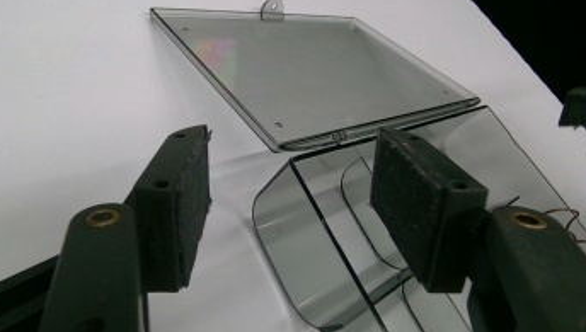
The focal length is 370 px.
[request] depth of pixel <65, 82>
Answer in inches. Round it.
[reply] 6 in
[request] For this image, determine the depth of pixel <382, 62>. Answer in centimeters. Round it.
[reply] 28 cm
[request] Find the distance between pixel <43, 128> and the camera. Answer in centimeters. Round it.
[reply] 14 cm
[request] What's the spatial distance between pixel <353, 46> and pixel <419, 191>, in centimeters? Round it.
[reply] 23 cm
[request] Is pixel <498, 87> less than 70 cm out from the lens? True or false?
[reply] true
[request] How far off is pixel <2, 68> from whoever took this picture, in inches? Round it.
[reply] 6 in
